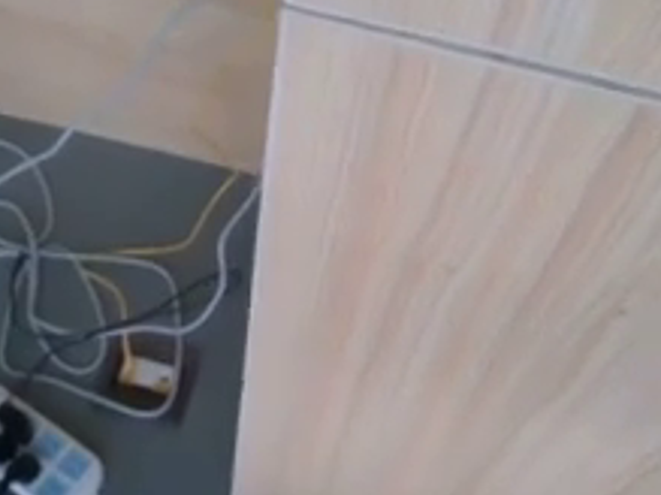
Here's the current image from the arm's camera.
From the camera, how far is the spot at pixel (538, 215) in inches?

20.9

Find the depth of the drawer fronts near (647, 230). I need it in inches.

20.6

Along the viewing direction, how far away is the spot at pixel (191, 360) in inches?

44.7

